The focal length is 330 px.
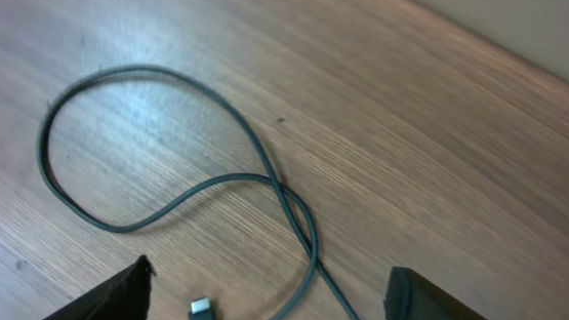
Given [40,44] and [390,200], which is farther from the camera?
[40,44]

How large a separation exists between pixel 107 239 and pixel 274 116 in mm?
181

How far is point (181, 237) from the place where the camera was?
281 mm

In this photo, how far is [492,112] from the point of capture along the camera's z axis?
0.942ft

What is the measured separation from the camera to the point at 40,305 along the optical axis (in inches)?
10.91

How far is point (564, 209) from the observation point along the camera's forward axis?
275 millimetres

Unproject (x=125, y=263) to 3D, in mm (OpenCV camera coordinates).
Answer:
(-137, 89, 280)

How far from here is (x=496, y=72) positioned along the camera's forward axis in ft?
0.957

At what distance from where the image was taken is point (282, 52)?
0.988 ft

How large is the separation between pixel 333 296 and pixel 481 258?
0.123 meters

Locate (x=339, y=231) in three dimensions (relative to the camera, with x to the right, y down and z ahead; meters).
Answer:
(0.046, 0.059, 0.278)

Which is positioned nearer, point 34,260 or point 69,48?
point 34,260

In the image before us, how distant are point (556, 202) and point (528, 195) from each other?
0.022m

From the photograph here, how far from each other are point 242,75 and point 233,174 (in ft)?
0.297

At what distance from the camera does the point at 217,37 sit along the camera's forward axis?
305mm

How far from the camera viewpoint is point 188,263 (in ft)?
0.914

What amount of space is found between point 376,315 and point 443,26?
0.255 m

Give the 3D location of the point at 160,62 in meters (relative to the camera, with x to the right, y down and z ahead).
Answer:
(-0.115, -0.091, 0.304)

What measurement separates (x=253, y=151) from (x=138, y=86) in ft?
0.405

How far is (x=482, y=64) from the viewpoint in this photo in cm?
29.3

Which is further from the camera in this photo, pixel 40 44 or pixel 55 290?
pixel 40 44
